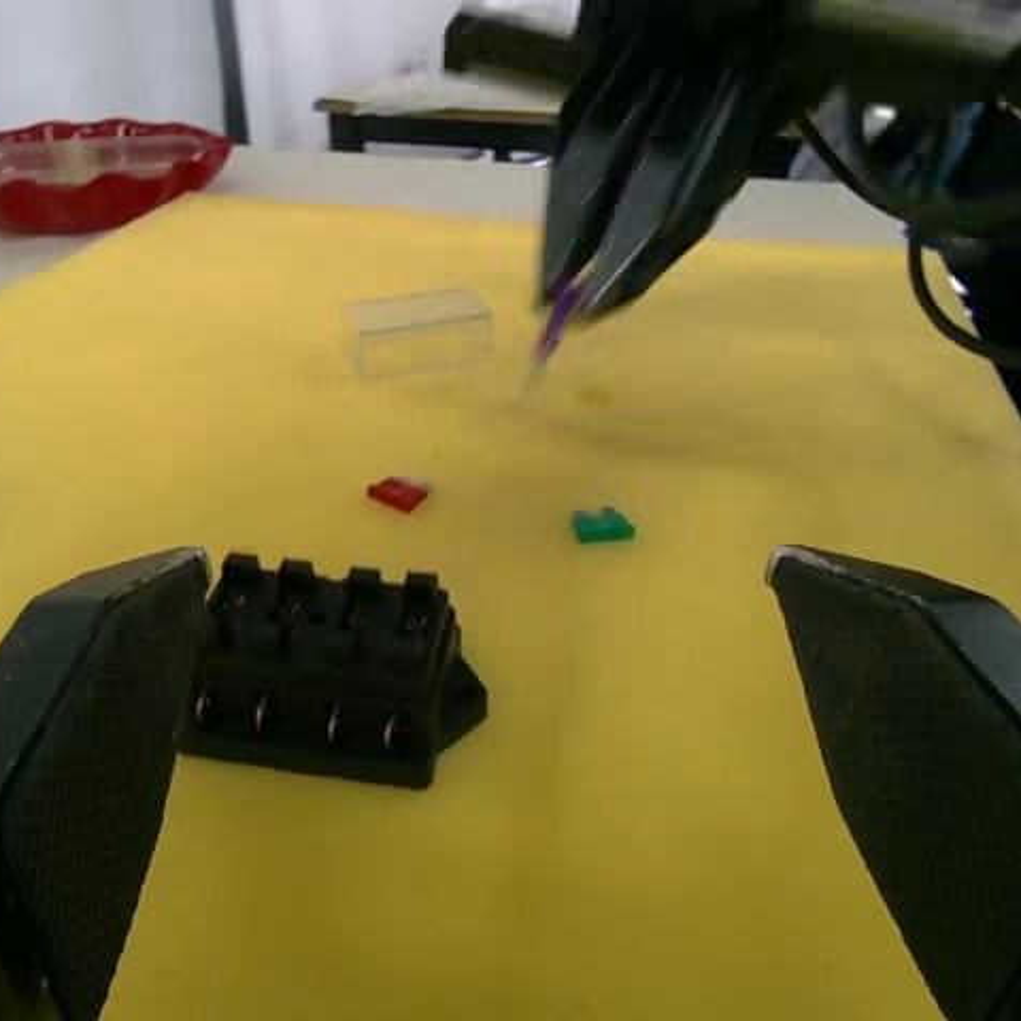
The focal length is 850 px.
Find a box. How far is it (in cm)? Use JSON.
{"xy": [330, 671], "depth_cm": 19.6}
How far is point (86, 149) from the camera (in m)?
0.664
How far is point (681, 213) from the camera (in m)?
0.159
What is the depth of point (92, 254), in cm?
54.8
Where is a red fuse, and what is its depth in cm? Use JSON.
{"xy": [400, 496], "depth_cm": 28.9}
